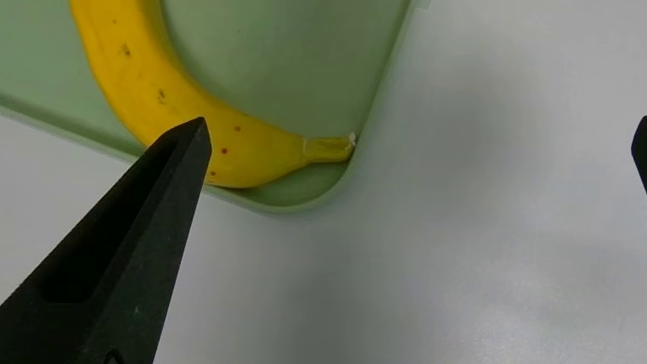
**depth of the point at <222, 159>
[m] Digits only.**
0.221

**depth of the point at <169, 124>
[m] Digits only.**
0.219

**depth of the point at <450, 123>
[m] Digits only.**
0.239

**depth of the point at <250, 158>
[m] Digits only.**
0.223

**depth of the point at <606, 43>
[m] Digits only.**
0.230

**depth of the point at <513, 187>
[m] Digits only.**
0.233

